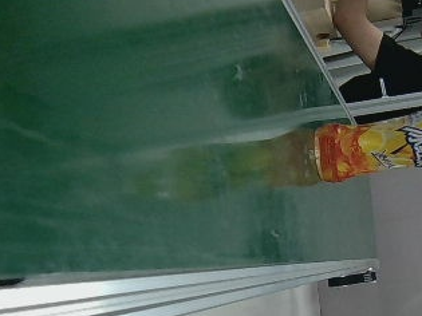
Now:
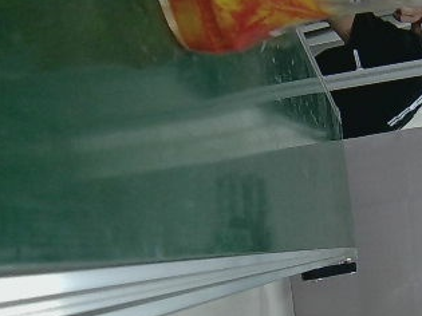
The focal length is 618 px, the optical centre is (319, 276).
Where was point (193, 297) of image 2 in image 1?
[260, 290]
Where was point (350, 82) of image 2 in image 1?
[374, 108]
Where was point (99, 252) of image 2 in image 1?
[219, 261]
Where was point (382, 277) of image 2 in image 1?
[401, 286]
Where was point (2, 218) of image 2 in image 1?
[186, 244]
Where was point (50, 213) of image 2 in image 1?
[201, 241]
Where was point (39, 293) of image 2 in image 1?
[199, 281]
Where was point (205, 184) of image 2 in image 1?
[266, 216]
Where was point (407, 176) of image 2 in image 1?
out of view
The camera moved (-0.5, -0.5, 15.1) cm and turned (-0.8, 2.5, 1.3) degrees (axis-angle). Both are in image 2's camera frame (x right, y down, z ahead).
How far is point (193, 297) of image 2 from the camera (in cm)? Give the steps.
In image 1: (260, 290)
Lens distortion: small
Corrected for the turn = (260, 290) rotated by (0.8, -2.5, -1.3) degrees = (233, 283)
Parallax in x = 233 - 193 = 40 px
Pixels from centre = 233 - 319 = -86 px
Depth = (focal length × move right - pixels from centre × move ahead) / parallax = (618 × (-0.5) - (-86) × 15.1) / 40 = (-309 - (-1298.6)) / 40 = 989.6 / 40 = 24.7 cm
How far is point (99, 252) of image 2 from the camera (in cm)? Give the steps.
In image 1: (219, 261)
Lens distortion: small
Corrected for the turn = (219, 261) rotated by (0.8, -2.5, -1.3) degrees = (191, 255)
Parallax in x = 191 - 99 = 92 px
Pixels from centre = 191 - 319 = -128 px
Depth = (focal length × move right - pixels from centre × move ahead) / parallax = (618 × (-0.5) - (-128) × 15.1) / 92 = (-309 - (-1932.8)) / 92 = 1623.8 / 92 = 17.6 cm
